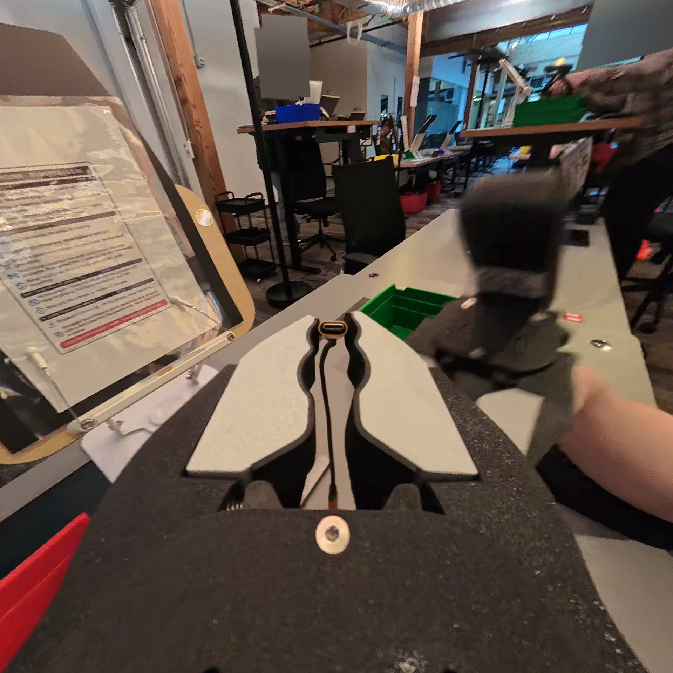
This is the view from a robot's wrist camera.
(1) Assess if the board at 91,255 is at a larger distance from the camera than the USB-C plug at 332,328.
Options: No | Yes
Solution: Yes
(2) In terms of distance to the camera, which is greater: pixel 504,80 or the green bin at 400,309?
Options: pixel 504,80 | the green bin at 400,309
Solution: pixel 504,80
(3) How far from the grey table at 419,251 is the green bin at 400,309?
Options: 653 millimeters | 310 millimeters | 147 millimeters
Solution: 653 millimeters
